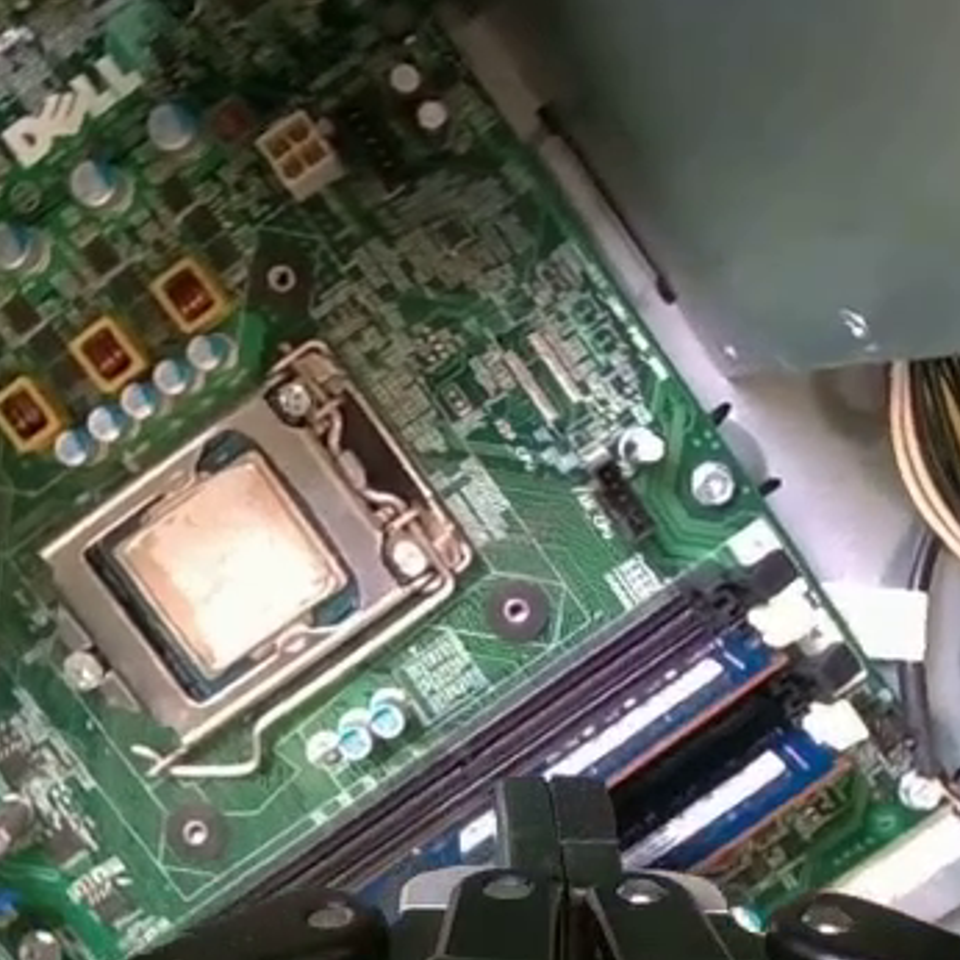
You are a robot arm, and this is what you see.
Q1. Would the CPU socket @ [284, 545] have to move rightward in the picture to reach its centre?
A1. yes

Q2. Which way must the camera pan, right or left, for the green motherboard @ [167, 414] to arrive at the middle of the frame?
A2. left

